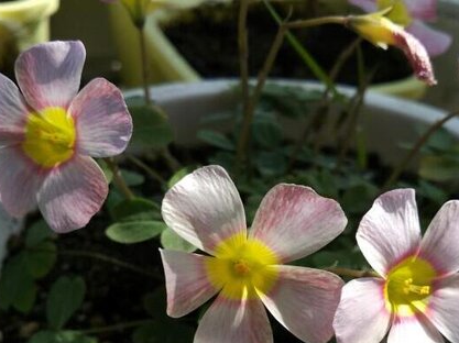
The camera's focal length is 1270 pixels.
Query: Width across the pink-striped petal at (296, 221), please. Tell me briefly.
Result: Around 0.015 m across.
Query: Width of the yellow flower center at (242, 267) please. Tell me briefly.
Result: About 0.012 m.
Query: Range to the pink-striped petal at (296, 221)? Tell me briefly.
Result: 0.210 m, roughly.
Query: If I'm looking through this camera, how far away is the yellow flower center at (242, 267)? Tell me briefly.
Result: 0.215 m or so.
